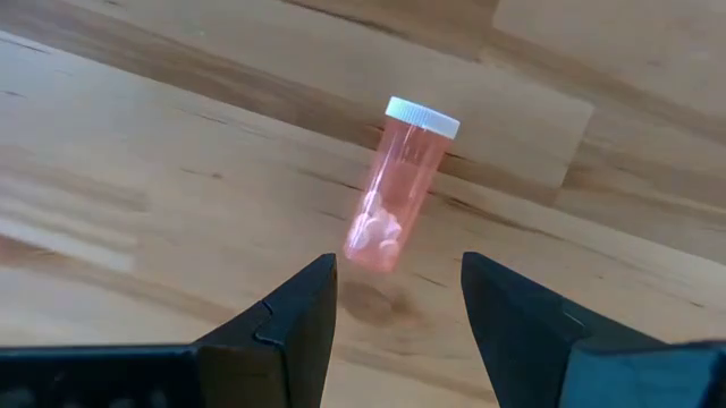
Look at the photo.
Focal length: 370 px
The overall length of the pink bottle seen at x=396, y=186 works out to 0.07 m.
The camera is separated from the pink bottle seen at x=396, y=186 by 0.15 m.
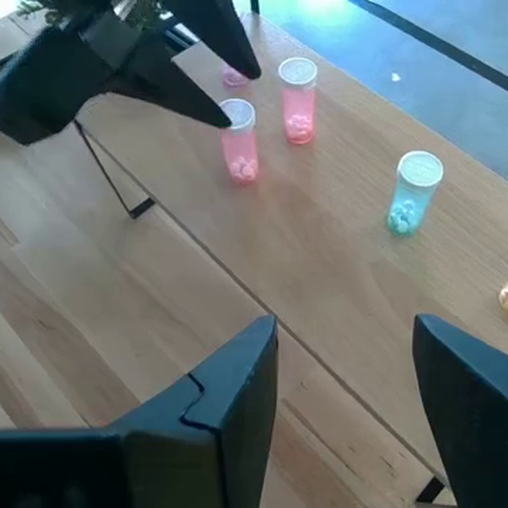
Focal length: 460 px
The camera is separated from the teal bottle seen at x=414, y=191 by 0.28 m.
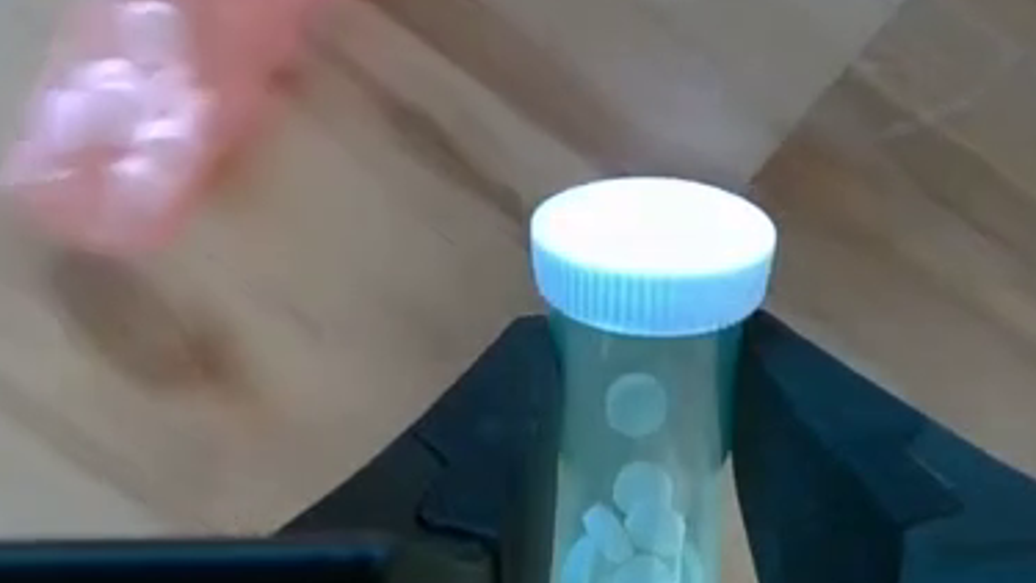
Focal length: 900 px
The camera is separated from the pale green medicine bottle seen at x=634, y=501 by 0.09 m.
